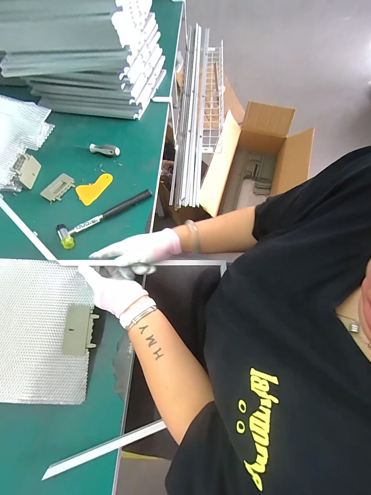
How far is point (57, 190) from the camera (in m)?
0.580
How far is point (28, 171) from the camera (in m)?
0.579
